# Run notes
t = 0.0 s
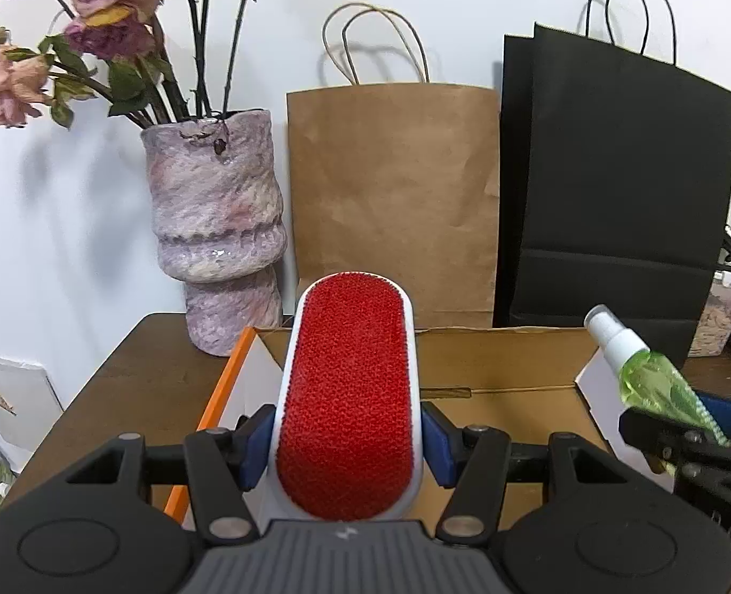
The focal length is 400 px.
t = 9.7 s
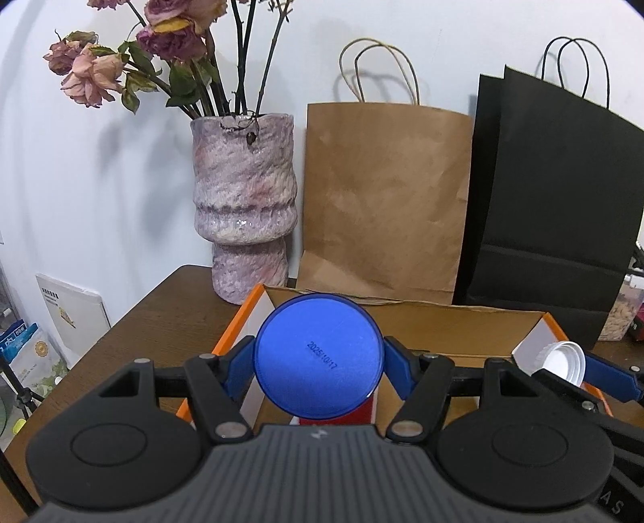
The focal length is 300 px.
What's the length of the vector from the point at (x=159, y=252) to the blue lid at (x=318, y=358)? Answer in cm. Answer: 50 centimeters.
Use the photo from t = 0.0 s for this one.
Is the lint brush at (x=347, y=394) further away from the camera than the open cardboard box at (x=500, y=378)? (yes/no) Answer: No.
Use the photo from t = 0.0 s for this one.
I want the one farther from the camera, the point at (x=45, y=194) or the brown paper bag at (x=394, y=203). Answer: The point at (x=45, y=194).
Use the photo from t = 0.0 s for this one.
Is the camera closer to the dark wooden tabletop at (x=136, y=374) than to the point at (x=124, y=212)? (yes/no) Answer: Yes.
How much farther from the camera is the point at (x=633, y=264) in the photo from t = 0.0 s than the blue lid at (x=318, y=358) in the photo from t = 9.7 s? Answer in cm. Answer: 19 centimeters.
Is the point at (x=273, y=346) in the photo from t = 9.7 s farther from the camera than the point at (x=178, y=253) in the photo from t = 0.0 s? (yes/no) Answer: No.
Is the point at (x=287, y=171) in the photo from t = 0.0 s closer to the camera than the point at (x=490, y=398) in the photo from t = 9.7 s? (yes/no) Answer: No.
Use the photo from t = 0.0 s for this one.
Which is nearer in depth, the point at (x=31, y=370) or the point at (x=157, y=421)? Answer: The point at (x=157, y=421).
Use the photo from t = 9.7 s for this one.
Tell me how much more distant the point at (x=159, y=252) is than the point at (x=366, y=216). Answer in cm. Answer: 18 centimeters.
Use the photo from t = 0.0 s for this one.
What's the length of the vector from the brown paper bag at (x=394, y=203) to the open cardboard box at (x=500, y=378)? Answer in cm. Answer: 19 centimeters.
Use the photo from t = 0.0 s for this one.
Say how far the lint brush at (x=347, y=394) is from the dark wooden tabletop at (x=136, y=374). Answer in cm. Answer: 33 centimeters.
